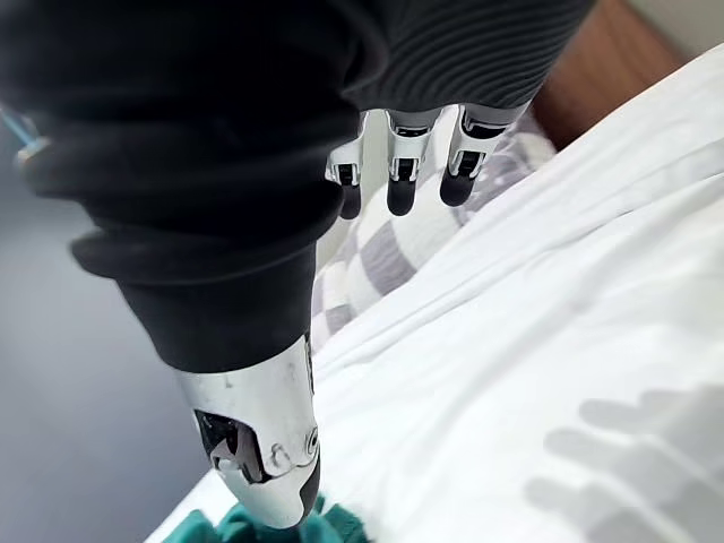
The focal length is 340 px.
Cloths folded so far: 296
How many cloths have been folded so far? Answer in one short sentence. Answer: So far, 296 cloths have been folded.
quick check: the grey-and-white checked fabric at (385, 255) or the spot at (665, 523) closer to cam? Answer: spot at (665, 523)
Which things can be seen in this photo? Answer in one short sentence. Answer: There is a black and silver robot hand, a white sheet, a grey-and-white checked fabric, a teal cloth and something brown in the background.
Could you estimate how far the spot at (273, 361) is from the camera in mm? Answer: 70
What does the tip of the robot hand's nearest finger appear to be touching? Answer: A teal cloth
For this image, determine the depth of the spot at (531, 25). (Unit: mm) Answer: 65
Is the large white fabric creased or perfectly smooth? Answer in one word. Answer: Creased
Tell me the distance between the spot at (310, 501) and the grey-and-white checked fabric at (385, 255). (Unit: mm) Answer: 645
